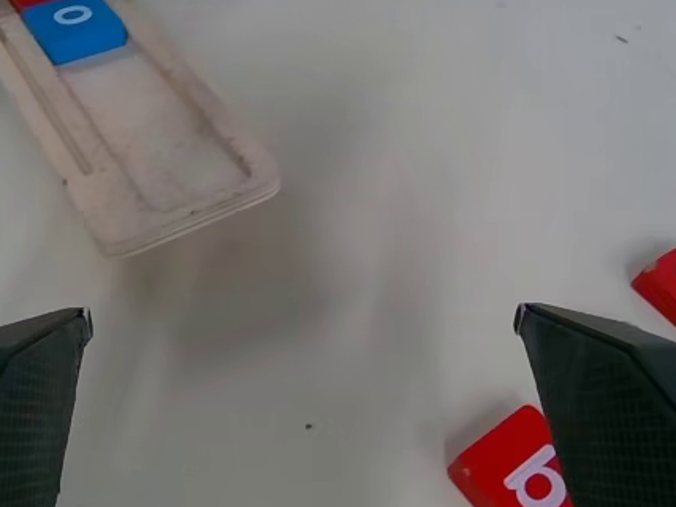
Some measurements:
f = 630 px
viewer distance to the point at <339, 354> ... 19.0 cm.
depth excess of the point at <410, 330> over the point at <531, 466> ... 3.2 cm.
distance from camera to the point at <279, 430> ... 17.2 cm.
3D distance between the point at <29, 60> and the point at <279, 430> ... 16.2 cm.
straight-line distance the point at <410, 330> to the point at <129, 51> ... 14.8 cm.
the point at <129, 51> depth value ... 23.4 cm.
camera-to-point at <301, 300> distance ... 20.0 cm.
